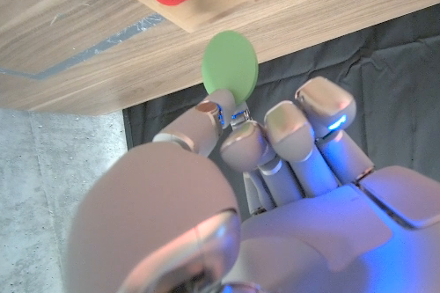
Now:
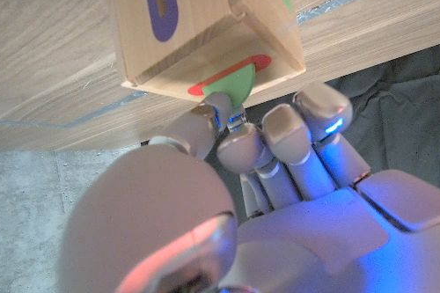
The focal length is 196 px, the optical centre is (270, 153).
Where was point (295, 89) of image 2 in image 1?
[279, 52]
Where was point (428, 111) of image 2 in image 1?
[405, 78]
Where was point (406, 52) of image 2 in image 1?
[387, 16]
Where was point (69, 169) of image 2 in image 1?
[44, 132]
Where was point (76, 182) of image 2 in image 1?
[53, 146]
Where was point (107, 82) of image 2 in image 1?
[77, 19]
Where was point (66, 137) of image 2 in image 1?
[38, 93]
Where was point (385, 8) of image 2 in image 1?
out of view
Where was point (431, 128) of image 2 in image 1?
[407, 95]
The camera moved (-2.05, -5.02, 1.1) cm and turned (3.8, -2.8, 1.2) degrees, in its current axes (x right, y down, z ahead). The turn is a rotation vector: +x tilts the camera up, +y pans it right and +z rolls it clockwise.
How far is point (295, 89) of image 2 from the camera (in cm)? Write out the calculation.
Match in image 1: (279, 52)
Lens distortion: small, but non-square pixels can throw off triangulation
Estimated depth ≈ 48.7 cm
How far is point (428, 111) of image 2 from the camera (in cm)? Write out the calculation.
Match in image 1: (405, 78)
Lens distortion: small, but non-square pixels can throw off triangulation
Estimated depth ≈ 43.7 cm
